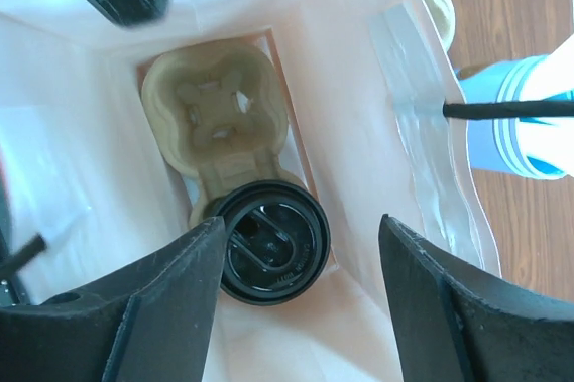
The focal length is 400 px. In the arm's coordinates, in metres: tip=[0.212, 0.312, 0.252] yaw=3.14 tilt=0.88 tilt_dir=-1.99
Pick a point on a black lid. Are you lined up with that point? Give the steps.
Black lid: pixel (277, 253)
Spot straight below the gripper: (197, 175)
Error right in the picture ≈ 0.042 m
Error up in the picture ≈ -0.052 m
Picture right, in the arm's axes = (cos(yaw), sin(yaw)) = (cos(3.14), sin(3.14)) = (-1.000, 0.002)
Picture up, in the arm's axes = (-sin(yaw), cos(yaw)) = (-0.002, -1.000)
Move = error right × picture right + error up × picture up = 0.042 × (-1.000, 0.002) + (-0.052) × (-0.002, -1.000) = (-0.042, 0.052) m
Target = tip + move = (0.212, 0.312) + (-0.042, 0.052) = (0.170, 0.364) m
Distance to move = √((-0.042)² + 0.052²) = 0.067 m
Lined up (within 0.02 m)? 0.067 ≥ 0.02, so no
